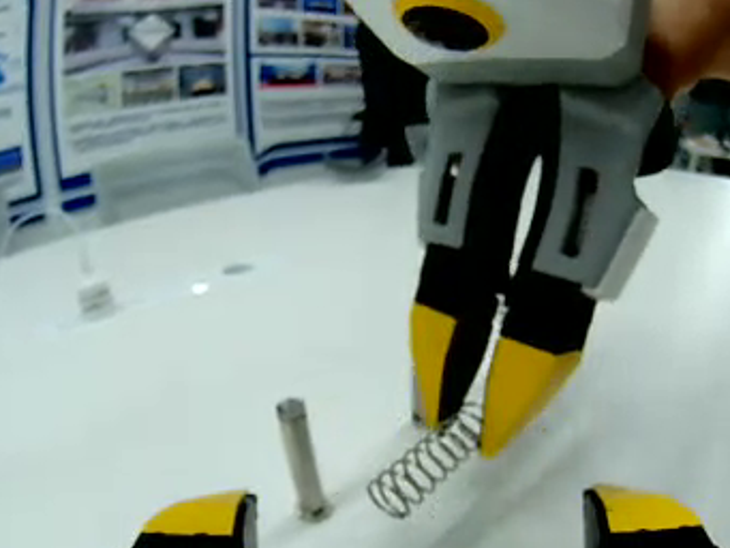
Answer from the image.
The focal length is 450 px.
Say which is nearer to the lens: the spot at (x=341, y=26) or the spot at (x=138, y=495).
Answer:
the spot at (x=138, y=495)
Give me the depth of the spot at (x=437, y=495). Answer in inches.
Answer:
7.2 inches
Is the spot at (x=234, y=459) nearer the camera than the spot at (x=155, y=510), or is it the reverse?
Answer:
the spot at (x=155, y=510)
